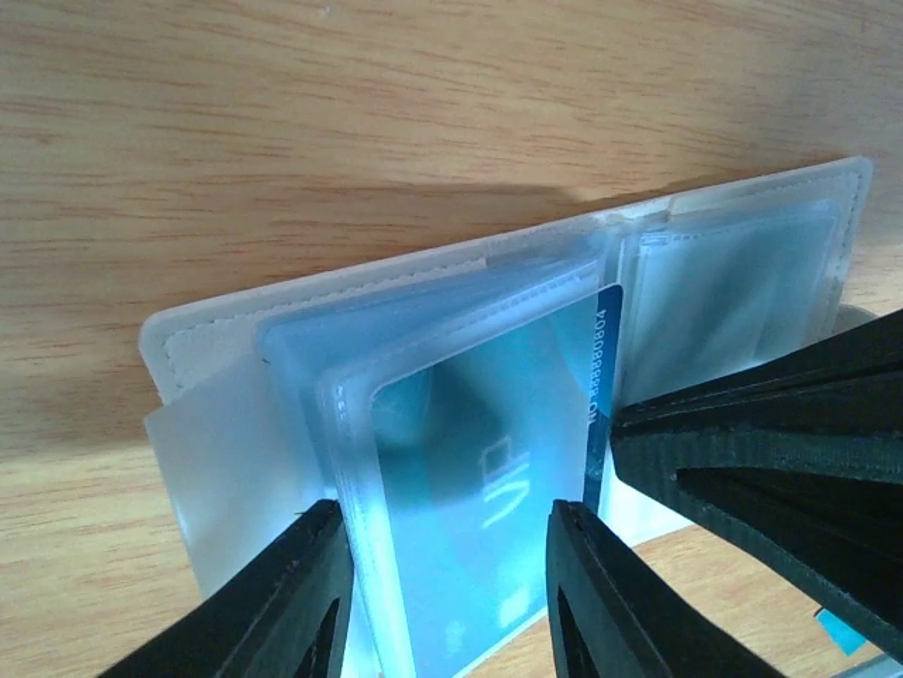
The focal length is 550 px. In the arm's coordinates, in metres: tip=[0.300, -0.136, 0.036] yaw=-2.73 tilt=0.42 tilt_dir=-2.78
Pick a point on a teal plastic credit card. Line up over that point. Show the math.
Teal plastic credit card: pixel (480, 482)
Going straight down, the gripper lands at: (438, 508)
Offset right in the picture ≈ 0.009 m
Offset up in the picture ≈ 0.001 m
Picture right, in the arm's axes = (cos(yaw), sin(yaw)) = (cos(-2.73), sin(-2.73)) = (-0.916, -0.400)
Picture up, in the arm's axes = (-sin(yaw), cos(yaw)) = (0.400, -0.916)
Move = offset right · picture right + offset up · picture up = 0.009 · (-0.916, -0.400) + 0.001 · (0.400, -0.916) = (-0.008, -0.005) m
Target = tip + move = (0.300, -0.136) + (-0.008, -0.005) = (0.292, -0.141) m
Length of the move = √((-0.008)² + (-0.005)²) = 0.009 m
Lined up before the move (within 0.02 m)? 0.009 < 0.02, so yes
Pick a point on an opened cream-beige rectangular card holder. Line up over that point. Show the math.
Opened cream-beige rectangular card holder: pixel (213, 332)
Going straight down, the gripper lands at: (438, 508)
Offset right in the picture ≈ -0.032 m
Offset up in the picture ≈ 0.032 m
Picture right, in the arm's axes = (cos(yaw), sin(yaw)) = (cos(-2.73), sin(-2.73)) = (-0.916, -0.400)
Picture up, in the arm's axes = (-sin(yaw), cos(yaw)) = (0.400, -0.916)
Move = offset right · picture right + offset up · picture up = -0.032 · (-0.916, -0.400) + 0.032 · (0.400, -0.916) = (0.042, -0.017) m
Target = tip + move = (0.300, -0.136) + (0.042, -0.017) = (0.342, -0.153) m
Length of the move = √(0.042² + (-0.017)²) = 0.045 m
Lined up before the move (within 0.02 m)? 0.045 ≥ 0.02, so no
